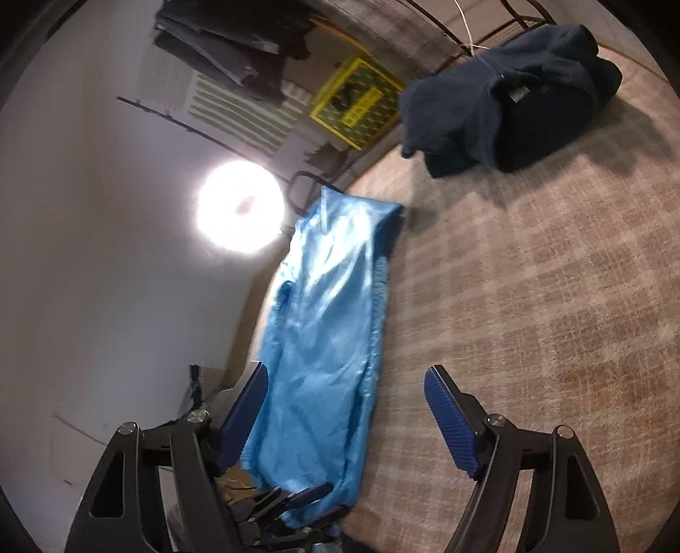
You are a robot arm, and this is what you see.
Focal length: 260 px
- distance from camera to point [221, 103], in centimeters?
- Approximately 88.6 cm
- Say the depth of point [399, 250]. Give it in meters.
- Approximately 0.309 m
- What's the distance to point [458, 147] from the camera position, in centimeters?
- Approximately 27.1 cm
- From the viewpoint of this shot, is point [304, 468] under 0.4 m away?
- Yep
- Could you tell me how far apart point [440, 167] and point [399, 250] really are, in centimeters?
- Approximately 13.0 cm
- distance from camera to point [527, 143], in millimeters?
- Approximately 190 mm
